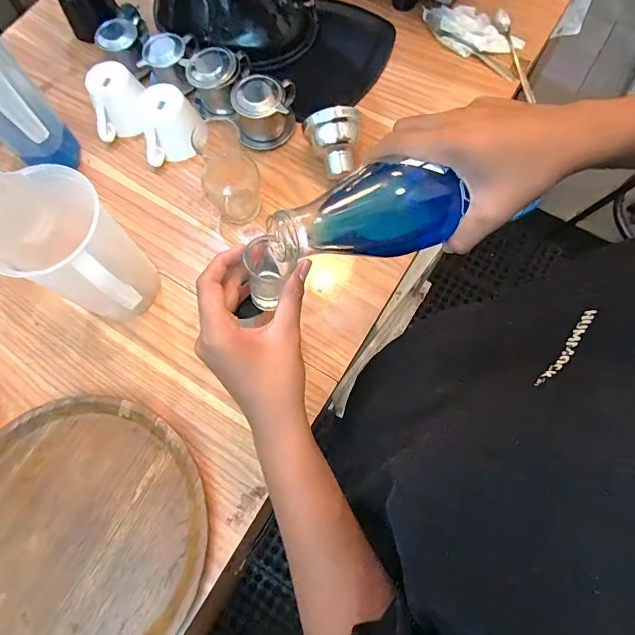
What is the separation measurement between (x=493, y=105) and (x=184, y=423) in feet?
1.456

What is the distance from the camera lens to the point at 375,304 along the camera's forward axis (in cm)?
51.5

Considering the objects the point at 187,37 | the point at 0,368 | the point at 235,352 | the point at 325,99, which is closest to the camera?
the point at 235,352

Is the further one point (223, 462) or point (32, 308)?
point (32, 308)

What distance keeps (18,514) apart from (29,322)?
9.06 inches

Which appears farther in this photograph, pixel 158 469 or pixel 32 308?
pixel 32 308

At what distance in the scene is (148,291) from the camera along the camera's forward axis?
52.8cm

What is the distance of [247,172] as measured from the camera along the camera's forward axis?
0.513 metres

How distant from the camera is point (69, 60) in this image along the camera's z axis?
2.162 ft

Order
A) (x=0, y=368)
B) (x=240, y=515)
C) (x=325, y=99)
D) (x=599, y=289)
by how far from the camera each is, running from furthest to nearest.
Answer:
(x=325, y=99) → (x=0, y=368) → (x=240, y=515) → (x=599, y=289)

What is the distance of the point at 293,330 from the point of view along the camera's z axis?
0.334 meters

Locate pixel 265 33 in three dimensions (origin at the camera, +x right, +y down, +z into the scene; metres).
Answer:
(-0.081, -0.438, 0.619)

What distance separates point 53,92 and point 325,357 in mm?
613

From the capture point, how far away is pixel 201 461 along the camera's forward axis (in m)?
0.455

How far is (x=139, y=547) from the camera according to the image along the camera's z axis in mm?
429

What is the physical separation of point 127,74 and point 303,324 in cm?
44.3

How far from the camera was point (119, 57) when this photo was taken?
0.621m

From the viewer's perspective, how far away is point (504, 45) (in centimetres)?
62.3

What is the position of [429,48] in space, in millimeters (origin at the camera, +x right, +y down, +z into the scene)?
(180, -431, 642)

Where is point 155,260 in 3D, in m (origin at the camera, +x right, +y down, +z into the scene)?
(-0.219, -0.078, 0.542)

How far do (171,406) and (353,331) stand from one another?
238mm

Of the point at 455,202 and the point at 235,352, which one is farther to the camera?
the point at 455,202

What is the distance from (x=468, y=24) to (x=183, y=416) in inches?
28.63
